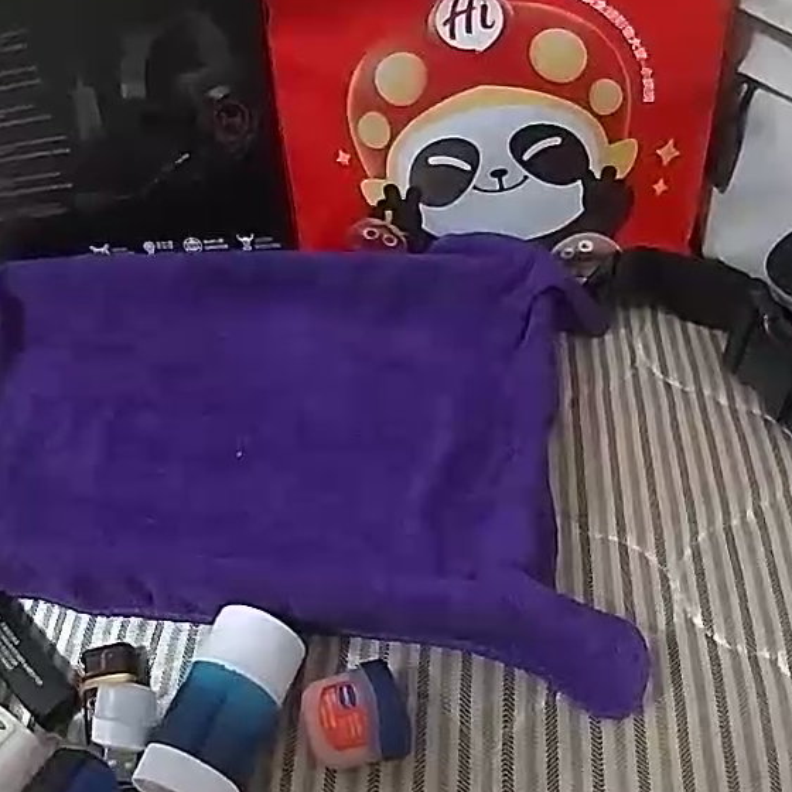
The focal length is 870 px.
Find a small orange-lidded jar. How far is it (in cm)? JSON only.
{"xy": [352, 713], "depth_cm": 29.1}
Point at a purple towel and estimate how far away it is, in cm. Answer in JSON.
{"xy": [219, 427], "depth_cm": 40.5}
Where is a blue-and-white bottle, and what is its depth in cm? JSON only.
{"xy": [219, 713], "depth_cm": 27.9}
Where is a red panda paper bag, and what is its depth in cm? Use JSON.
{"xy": [492, 28], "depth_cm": 37.8}
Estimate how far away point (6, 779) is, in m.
0.266
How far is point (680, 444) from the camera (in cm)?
40.3
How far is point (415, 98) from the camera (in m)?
0.404
